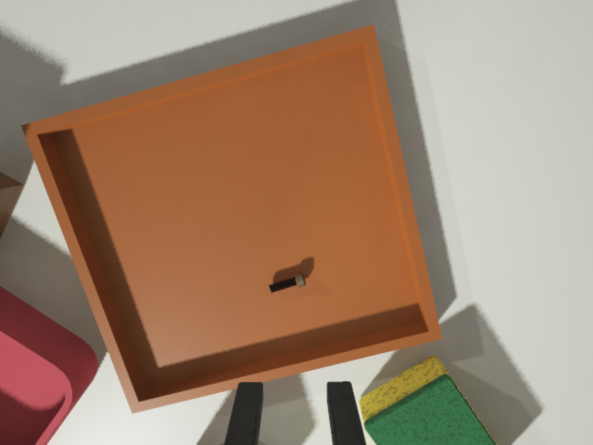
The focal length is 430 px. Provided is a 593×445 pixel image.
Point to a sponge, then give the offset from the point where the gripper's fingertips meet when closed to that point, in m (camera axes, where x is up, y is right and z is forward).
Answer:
(422, 410), offset (-0.056, 0.078, 0.113)

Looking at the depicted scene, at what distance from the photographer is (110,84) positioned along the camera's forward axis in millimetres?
255

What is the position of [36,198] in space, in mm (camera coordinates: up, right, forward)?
(15, -163, 268)

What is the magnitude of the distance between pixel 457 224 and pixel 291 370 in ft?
0.459

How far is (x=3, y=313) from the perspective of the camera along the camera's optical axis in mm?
262

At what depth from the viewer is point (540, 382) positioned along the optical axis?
29.2 centimetres

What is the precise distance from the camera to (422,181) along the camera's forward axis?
26.5cm

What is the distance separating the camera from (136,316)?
0.920 ft

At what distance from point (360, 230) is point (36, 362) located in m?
0.234

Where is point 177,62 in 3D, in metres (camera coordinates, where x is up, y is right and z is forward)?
(0.094, -0.070, 0.252)

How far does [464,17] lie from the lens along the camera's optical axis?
0.808ft

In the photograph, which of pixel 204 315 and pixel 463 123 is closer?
pixel 463 123

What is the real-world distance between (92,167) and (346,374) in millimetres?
212

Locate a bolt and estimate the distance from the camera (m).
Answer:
(288, 283), 0.268 m

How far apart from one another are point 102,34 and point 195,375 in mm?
221

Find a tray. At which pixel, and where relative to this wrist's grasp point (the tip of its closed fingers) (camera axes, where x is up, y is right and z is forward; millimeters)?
[242,221], offset (60, -33, 118)

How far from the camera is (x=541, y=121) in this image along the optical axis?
0.257 m

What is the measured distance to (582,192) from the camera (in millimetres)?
266

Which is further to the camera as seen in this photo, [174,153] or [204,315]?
[204,315]
